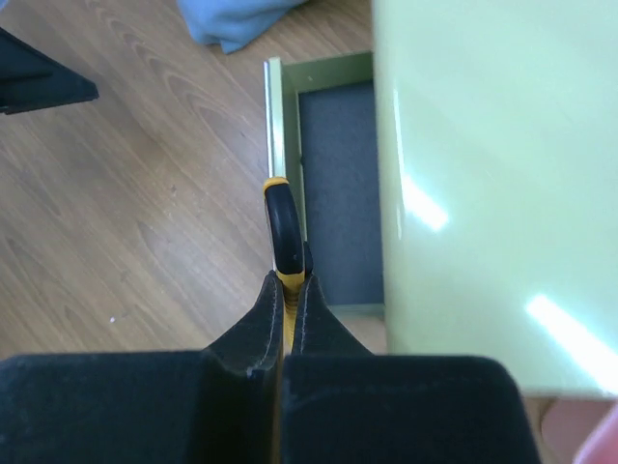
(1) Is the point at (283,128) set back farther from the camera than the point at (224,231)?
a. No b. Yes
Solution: a
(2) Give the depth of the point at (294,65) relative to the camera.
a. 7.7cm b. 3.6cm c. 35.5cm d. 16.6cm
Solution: c
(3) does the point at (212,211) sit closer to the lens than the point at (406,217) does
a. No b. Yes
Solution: a
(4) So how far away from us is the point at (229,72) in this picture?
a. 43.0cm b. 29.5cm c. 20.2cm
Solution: a
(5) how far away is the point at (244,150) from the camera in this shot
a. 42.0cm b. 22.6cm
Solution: a
